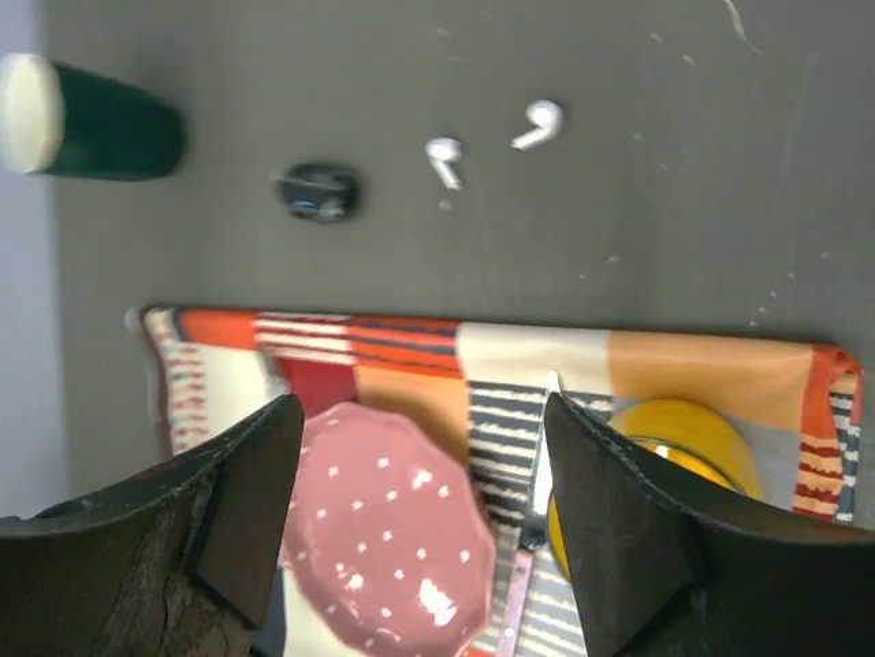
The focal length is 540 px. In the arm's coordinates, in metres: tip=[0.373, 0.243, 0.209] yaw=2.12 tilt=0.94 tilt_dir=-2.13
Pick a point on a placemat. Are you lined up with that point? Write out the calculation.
Placemat: at (469, 379)
Where the gripper would land if lowered straight down: (590, 352)
Offset right in the picture ≈ -0.079 m
Offset up in the picture ≈ -0.023 m
Picture right, in the arm's axes = (cos(yaw), sin(yaw)) = (cos(2.12), sin(2.12)) = (-0.522, 0.853)
Picture up, in the arm's axes = (-sin(yaw), cos(yaw)) = (-0.853, -0.522)
Move = offset right × picture right + offset up × picture up = -0.079 × (-0.522, 0.853) + (-0.023) × (-0.853, -0.522) = (0.061, -0.055) m
Goal = tip + move = (0.373, 0.243) + (0.061, -0.055) = (0.434, 0.188) m
Length of the move = √(0.061² + (-0.055)²) = 0.082 m
Lined up (within 0.02 m)? 0.082 ≥ 0.02, so no
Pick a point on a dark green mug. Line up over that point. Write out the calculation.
Dark green mug: at (71, 122)
Where the gripper would land if lowered straight down: (590, 352)
Offset right in the picture ≈ -0.345 m
Offset up in the picture ≈ 0.151 m
Picture right, in the arm's axes = (cos(yaw), sin(yaw)) = (cos(2.12), sin(2.12)) = (-0.522, 0.853)
Picture up, in the arm's axes = (-sin(yaw), cos(yaw)) = (-0.853, -0.522)
Move = offset right × picture right + offset up × picture up = -0.345 × (-0.522, 0.853) + 0.151 × (-0.853, -0.522) = (0.051, -0.373) m
Goal = tip + move = (0.373, 0.243) + (0.051, -0.373) = (0.424, -0.130) m
Length of the move = √(0.051² + (-0.373)²) = 0.376 m
Already lined up (within 0.02 m)? 0.376 ≥ 0.02, so no
